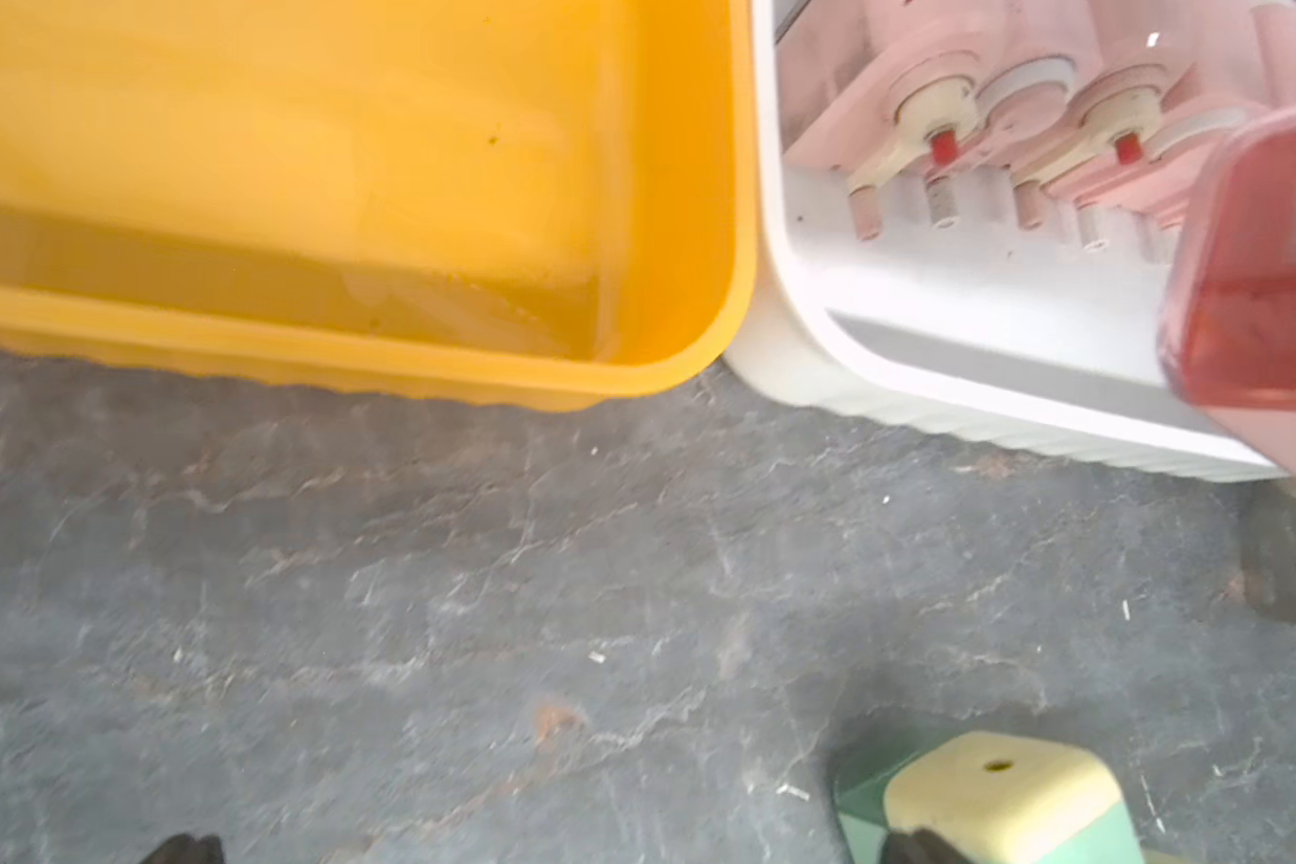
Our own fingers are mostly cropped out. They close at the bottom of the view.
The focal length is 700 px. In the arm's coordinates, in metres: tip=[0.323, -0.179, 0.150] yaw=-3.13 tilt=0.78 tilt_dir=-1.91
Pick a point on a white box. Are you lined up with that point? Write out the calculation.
White box: at (963, 394)
Going straight down, the gripper lands at: (404, 741)
Gap right in the picture: about 0.171 m
Gap up in the picture: about 0.104 m
Picture right, in the arm's axes = (cos(yaw), sin(yaw)) = (cos(-3.13), sin(-3.13)) = (-1.000, -0.012)
Picture up, in the arm's axes = (-sin(yaw), cos(yaw)) = (0.012, -1.000)
Move = gap right * picture right + gap up * picture up = 0.171 * (-1.000, -0.012) + 0.104 * (0.012, -1.000) = (-0.170, -0.106) m
Target = tip + move = (0.323, -0.179) + (-0.170, -0.106) = (0.153, -0.285) m
Length of the move = sqrt((-0.170)^2 + (-0.106)^2) = 0.200 m
Lined up (within 0.02 m)? 0.200 >= 0.02, so no
